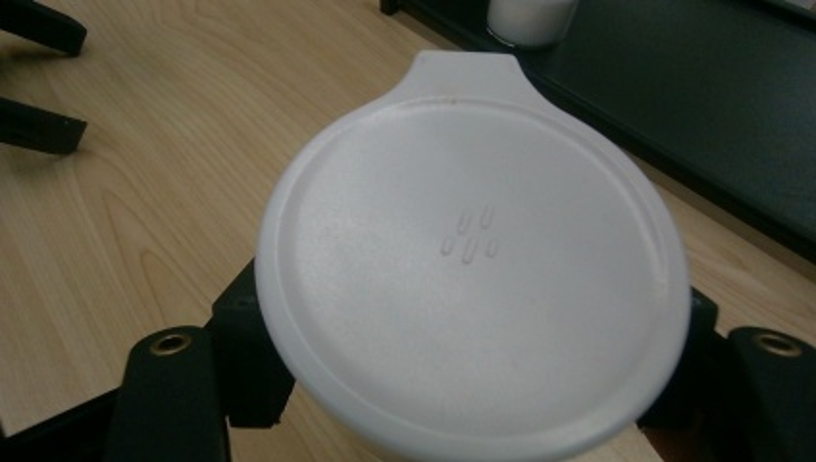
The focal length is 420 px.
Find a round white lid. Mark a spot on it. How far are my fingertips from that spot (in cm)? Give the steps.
Where the fingertips would meet: at (439, 262), depth ≈ 11.2 cm
Round white lid: at (472, 262), depth ≈ 7.1 cm
Forward = object depth − fingertip depth = 7.1 − 11.2 = -4.1 cm
Right of the fingertips ≈ 0.2 cm
Down from the fingertips ≈ -0.3 cm
Total distance = √(forward² + right² + down²) = √((-4.1)² + 0.2² + (-0.3)²) = 4.1 cm
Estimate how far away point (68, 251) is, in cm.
20.6
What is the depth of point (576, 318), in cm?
6.7
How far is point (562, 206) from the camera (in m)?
0.076
